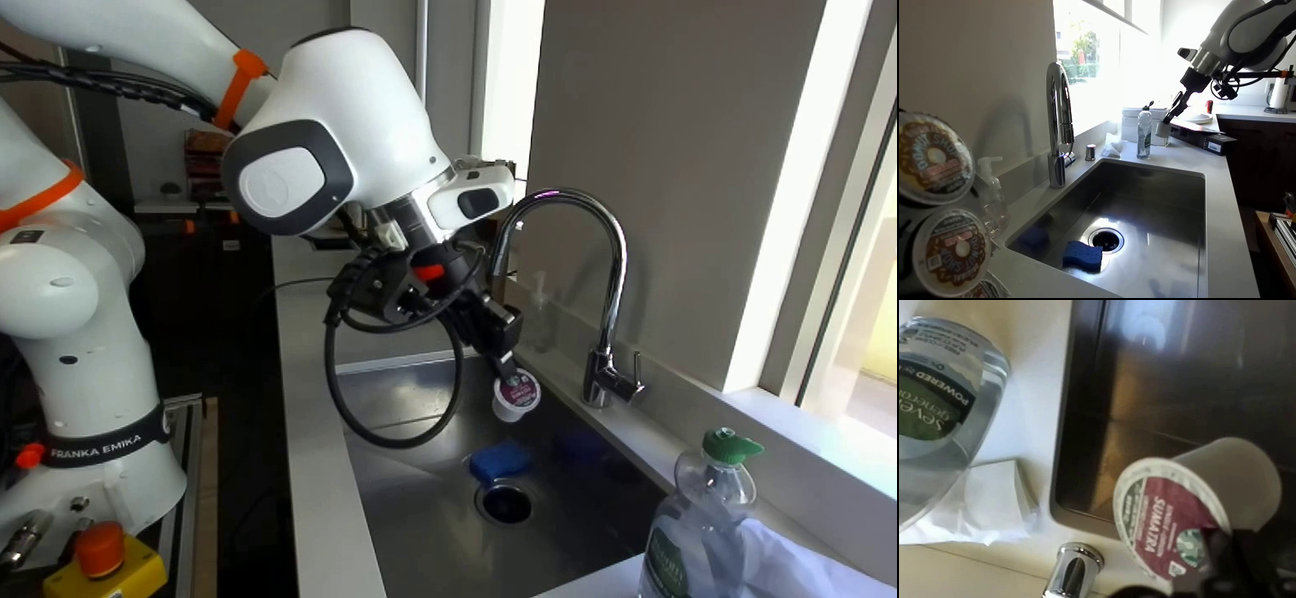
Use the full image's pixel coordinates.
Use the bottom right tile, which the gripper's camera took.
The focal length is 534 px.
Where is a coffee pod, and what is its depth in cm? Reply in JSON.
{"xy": [1203, 495], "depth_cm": 16.9}
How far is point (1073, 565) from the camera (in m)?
0.499
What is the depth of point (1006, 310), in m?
0.342
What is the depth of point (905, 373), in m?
0.297
